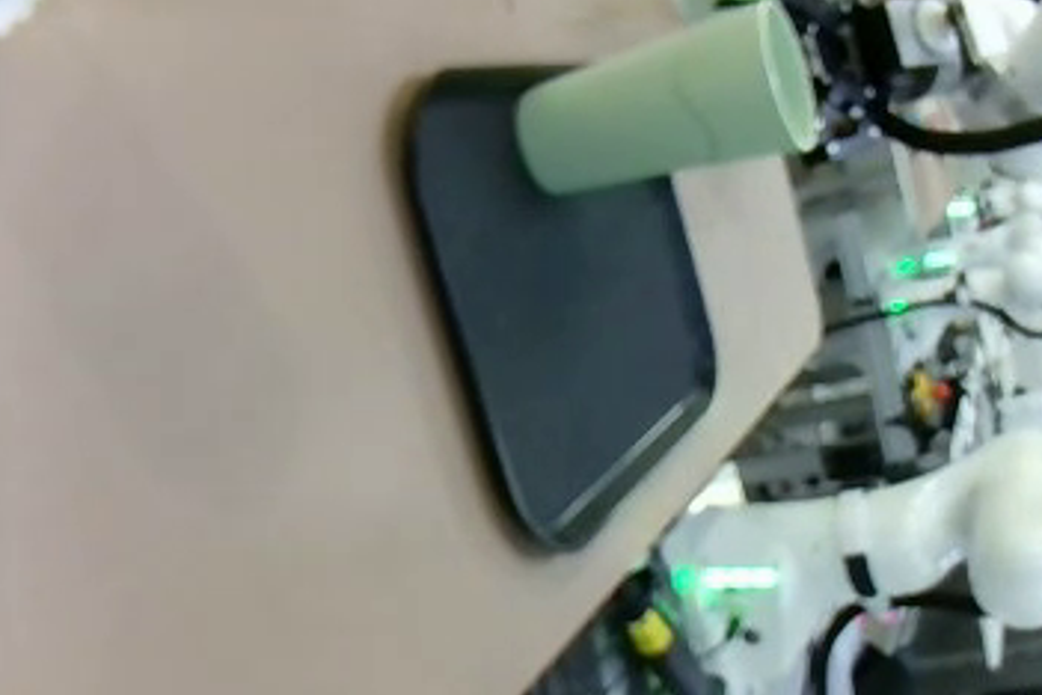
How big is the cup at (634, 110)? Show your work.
Physical span ≈ 17.5 cm
Edge pixels: (517, 137), (810, 70)
Apparent span = sqrt((810 - 517)^2 + (137 - 70)^2) = 301 px
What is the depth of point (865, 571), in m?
1.029
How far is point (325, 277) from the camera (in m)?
0.442
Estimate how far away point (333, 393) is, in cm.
43.4
